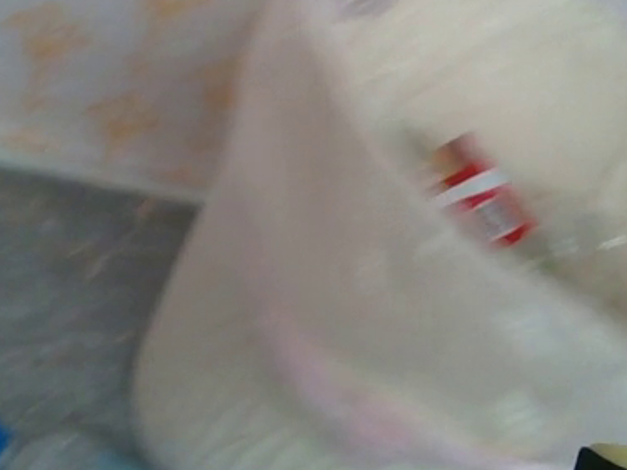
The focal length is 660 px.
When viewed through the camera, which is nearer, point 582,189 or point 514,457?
point 514,457

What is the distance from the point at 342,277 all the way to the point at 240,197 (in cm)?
6.3

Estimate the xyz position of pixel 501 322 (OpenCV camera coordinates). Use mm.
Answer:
(51, 24, 188)

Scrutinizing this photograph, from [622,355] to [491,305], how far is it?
3.5cm

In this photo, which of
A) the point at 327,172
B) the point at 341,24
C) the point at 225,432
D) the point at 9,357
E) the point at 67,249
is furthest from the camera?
the point at 67,249

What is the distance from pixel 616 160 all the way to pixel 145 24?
325 mm

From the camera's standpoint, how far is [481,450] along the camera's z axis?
9.30 inches

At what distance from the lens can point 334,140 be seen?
0.209m

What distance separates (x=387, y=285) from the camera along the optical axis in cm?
20.3

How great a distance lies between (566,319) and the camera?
0.601ft

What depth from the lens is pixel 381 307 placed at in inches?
8.19

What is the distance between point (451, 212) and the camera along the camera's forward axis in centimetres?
19.4

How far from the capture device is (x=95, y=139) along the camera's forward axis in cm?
54.1

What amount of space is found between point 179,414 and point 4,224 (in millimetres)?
214

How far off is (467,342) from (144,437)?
0.273m

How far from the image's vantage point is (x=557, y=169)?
0.424 m

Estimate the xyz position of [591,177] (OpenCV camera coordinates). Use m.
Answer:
(0.165, -0.034, 0.413)

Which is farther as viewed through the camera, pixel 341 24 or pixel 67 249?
pixel 67 249

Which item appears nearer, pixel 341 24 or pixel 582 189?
pixel 341 24

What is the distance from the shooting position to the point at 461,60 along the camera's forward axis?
406 mm

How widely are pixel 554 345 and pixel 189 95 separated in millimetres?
405

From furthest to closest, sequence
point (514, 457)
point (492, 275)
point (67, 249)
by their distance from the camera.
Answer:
point (67, 249) > point (514, 457) > point (492, 275)

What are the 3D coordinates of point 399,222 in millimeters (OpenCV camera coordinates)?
(24, -4, 195)
